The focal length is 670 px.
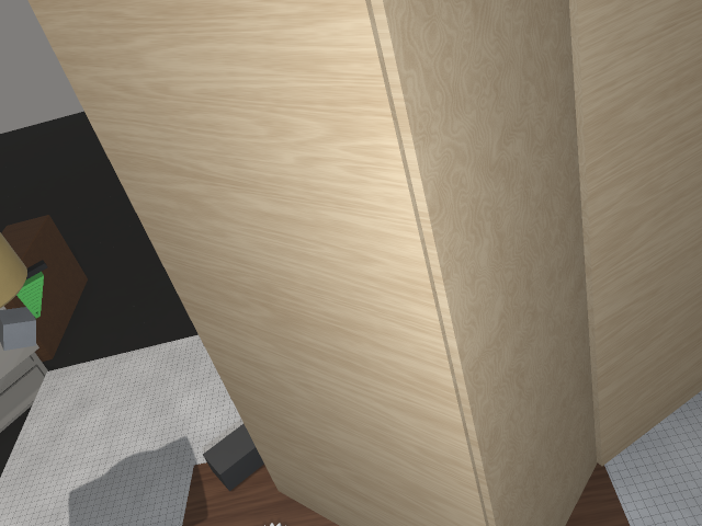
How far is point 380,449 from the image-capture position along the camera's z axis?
1.791 ft

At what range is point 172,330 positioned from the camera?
2.530 metres

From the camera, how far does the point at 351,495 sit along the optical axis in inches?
25.39

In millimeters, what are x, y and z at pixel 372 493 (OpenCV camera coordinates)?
(19, 211, 610)

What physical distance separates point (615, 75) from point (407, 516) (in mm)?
403

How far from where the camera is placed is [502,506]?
0.514m

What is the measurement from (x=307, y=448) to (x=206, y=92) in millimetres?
372

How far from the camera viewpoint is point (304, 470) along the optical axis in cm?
68.2

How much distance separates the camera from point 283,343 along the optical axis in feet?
1.763

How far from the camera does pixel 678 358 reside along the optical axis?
0.680m

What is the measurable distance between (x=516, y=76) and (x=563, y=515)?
446mm

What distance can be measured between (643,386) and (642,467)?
0.088 m

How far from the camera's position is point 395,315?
0.417 metres

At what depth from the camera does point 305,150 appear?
0.375m

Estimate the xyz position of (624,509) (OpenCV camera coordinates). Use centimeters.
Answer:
(26.9, 24.2, 65.2)

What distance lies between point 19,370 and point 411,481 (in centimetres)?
213.0

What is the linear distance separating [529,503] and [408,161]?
0.359 m

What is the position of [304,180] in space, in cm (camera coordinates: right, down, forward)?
(-2.7, -4.9, 39.2)
